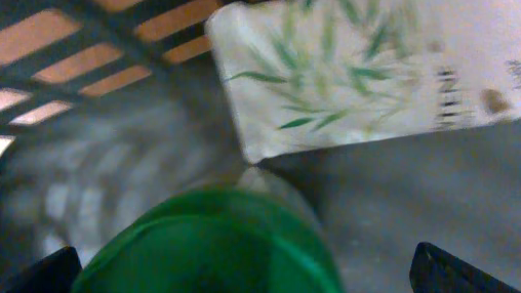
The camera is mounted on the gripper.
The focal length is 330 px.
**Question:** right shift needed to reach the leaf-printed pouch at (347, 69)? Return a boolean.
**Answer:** True

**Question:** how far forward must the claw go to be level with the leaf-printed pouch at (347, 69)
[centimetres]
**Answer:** 2.4 centimetres.

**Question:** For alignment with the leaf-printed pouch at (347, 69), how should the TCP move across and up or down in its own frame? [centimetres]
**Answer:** 2.9 centimetres to the right; 5.0 centimetres up.

